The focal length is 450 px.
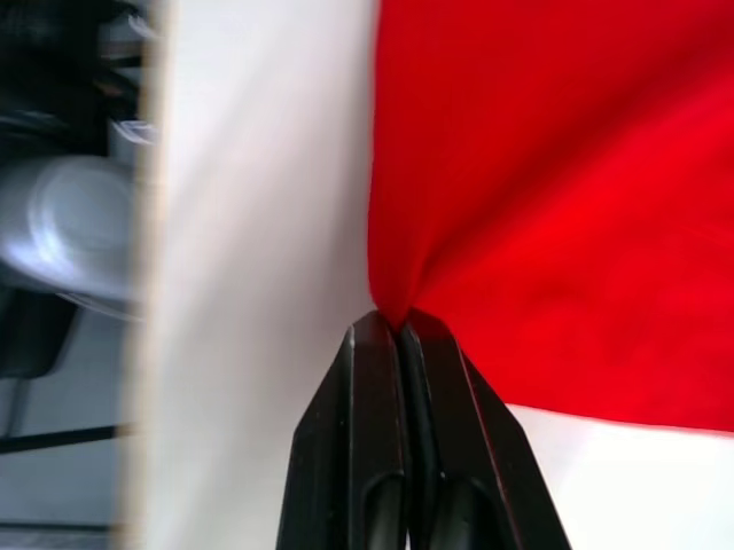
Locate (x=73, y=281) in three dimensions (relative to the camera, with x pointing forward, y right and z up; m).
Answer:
(0.284, -0.187, -0.007)

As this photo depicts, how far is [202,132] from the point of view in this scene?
0.13m

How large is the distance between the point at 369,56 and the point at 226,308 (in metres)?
0.08

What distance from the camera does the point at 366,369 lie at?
6.8 centimetres

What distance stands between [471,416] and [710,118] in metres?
0.13

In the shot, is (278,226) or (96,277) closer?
(278,226)

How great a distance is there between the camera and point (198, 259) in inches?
4.90

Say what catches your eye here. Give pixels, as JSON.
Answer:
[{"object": "fabric", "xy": [540, 172]}]

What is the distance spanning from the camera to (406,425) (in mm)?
63

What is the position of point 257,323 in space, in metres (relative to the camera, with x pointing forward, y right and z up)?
(0.122, -0.030, -0.015)

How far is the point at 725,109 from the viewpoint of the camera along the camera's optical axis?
13.4 cm

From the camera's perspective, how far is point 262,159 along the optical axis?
0.414 feet

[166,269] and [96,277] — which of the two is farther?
[96,277]

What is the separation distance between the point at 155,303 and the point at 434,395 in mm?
90

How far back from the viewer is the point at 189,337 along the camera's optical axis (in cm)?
12.2

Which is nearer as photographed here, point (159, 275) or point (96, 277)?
point (159, 275)

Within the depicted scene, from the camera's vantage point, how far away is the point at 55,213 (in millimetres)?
268
